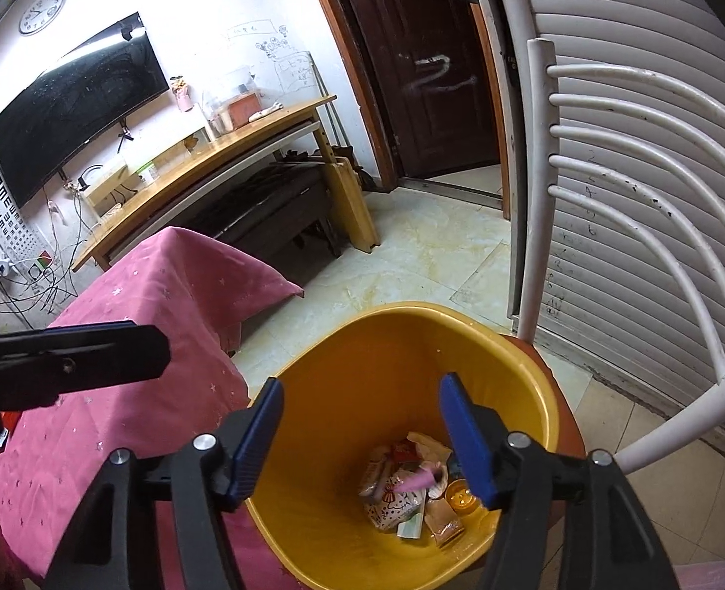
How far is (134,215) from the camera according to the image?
0.724 metres

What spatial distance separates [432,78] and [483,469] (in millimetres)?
1904

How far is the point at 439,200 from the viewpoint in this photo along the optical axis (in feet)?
5.372

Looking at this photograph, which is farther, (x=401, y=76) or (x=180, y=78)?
(x=401, y=76)

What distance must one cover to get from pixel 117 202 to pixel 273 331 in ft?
3.442

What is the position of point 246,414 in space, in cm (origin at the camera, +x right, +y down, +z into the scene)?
(-3.7, 3.8, 8.7)

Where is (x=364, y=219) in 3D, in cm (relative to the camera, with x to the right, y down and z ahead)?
(0.9, -34.3, 136.4)

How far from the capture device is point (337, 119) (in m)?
1.736

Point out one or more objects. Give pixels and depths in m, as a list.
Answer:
- orange cup [460, 497]: 0.301 m
- yellow bin [308, 488]: 0.267 m

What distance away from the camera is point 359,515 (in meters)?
0.311

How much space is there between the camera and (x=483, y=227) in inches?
53.50

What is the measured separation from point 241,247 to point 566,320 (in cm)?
110.2

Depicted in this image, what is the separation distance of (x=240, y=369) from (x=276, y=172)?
2.838ft

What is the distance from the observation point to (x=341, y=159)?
1.208 meters

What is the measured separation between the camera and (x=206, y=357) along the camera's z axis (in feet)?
0.866

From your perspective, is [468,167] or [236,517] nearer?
[236,517]

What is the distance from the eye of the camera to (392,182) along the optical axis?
185.9 cm

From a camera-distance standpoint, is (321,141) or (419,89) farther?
(419,89)
